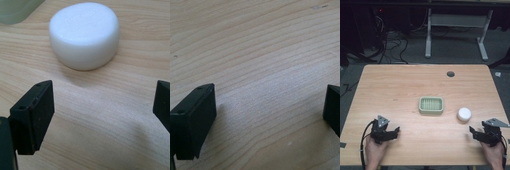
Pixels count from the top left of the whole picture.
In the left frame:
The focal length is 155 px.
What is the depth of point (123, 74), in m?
0.146
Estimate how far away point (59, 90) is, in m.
0.141
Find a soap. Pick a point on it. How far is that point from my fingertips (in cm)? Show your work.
Where the fingertips would meet: pixel (103, 93), depth ≈ 11.2 cm
Soap: pixel (83, 33), depth ≈ 12.8 cm
Forward = object depth - fingertip depth = 12.8 - 11.2 = 1.6 cm
Right of the fingertips ≈ -1.5 cm
Down from the fingertips ≈ -4.9 cm
Distance = √(forward² + right² + down²) = √(1.6² + (-1.5)² + (-4.9)²) = 5.4 cm
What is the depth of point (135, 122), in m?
0.121
